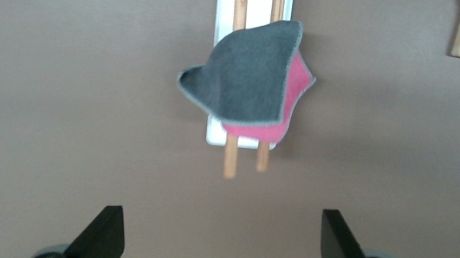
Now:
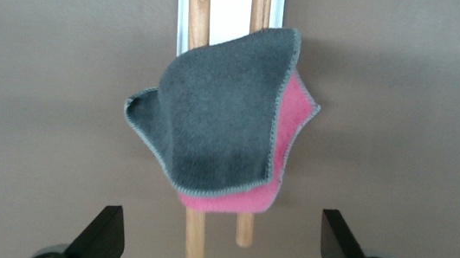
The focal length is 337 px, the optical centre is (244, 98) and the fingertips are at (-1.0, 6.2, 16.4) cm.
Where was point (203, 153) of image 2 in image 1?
[240, 96]
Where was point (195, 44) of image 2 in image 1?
[238, 27]
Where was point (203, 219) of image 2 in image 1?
[237, 143]
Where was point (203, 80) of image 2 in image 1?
[242, 49]
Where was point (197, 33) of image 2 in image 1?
[240, 21]
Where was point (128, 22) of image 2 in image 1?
[180, 19]
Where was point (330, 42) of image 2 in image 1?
[324, 37]
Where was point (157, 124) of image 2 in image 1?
[201, 89]
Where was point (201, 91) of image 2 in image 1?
[241, 56]
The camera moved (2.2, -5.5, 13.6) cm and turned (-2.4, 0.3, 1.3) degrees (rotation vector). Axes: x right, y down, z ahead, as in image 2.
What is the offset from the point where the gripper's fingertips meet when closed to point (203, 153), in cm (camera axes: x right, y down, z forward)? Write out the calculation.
Match in image 1: (240, 96)
Lens distortion: small
Without the rotation = (240, 96) rotated by (2.4, -0.3, -1.3) degrees = (238, 82)
Disparity in y = 82 - 153 = -71 px
Pixels from centre = 82 - 98 = -16 px
Depth = (focal length * move down - pixels from centre * move ahead) / disparity = (337 * (-5.5) - (-16) * 13.6) / (-71) = (-1853.5 - (-217.6)) / (-71) = -1635.9 / (-71) = 23.0 cm
Right of the camera = (x - centre x) * depth / focal length = (203 - 244) * 23.0 / 337 = -2.8 cm
Down from the camera = (y - centre y) * depth / focal length = (153 - 98) * 23.0 / 337 = 3.8 cm
From the fingertips = (right, down, depth) - fingertips = (-2.8, 3.8, 23.0) - (-1.0, 6.2, 16.4) = (-1.8, -2.4, 6.6) cm
Between the fingers? no
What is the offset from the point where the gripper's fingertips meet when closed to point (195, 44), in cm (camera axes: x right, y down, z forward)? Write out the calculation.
Match in image 1: (238, 27)
Lens distortion: small
Without the rotation = (238, 27) rotated by (2.4, -0.3, -1.3) degrees = (234, 12)
Disparity in x = 234 - 195 = 39 px
Pixels from centre = 234 - 244 = -10 px
Depth = (focal length * move right - pixels from centre * move ahead) / disparity = (337 * 2.2 - (-10) * 13.6) / 39 = (741.4 - (-136)) / 39 = 877.4 / 39 = 22.5 cm
Right of the camera = (x - centre x) * depth / focal length = (195 - 244) * 22.5 / 337 = -3.3 cm
Down from the camera = (y - centre y) * depth / focal length = (44 - 98) * 22.5 / 337 = -3.6 cm
From the fingertips = (right, down, depth) - fingertips = (-3.3, -3.6, 22.5) - (-1.0, 6.2, 16.4) = (-2.3, -9.8, 6.1) cm
Between the fingers? no
